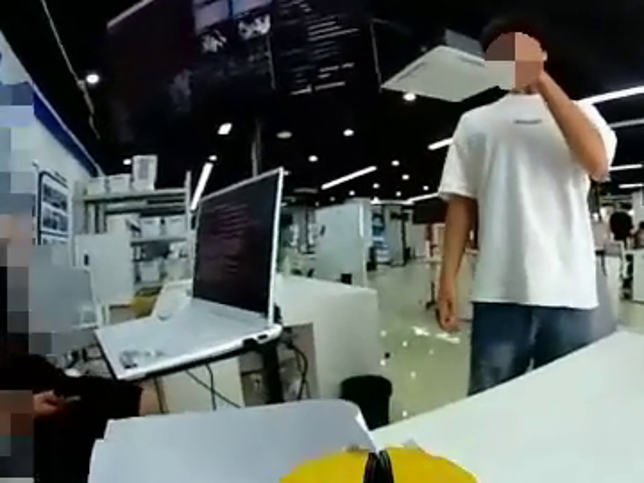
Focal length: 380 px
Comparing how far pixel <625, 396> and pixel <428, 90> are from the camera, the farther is pixel <428, 90>.
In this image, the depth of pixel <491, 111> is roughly 95.2 centimetres.
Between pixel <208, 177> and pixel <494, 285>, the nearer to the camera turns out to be pixel <494, 285>.
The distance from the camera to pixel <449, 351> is 326.4 centimetres.
